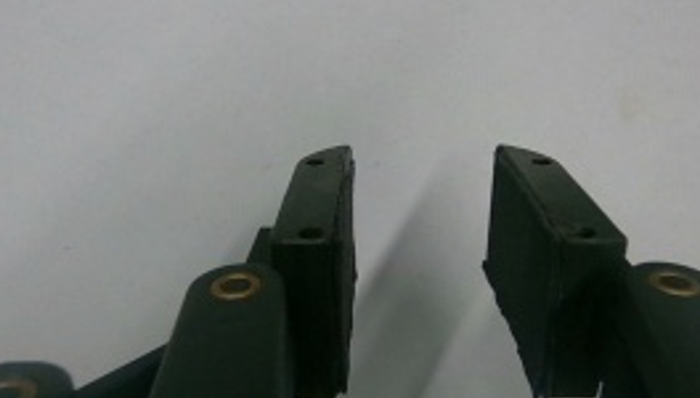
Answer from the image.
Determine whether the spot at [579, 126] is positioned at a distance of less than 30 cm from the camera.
yes

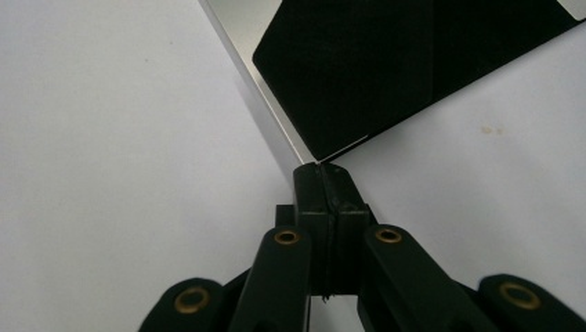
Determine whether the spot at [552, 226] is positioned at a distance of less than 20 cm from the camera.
yes

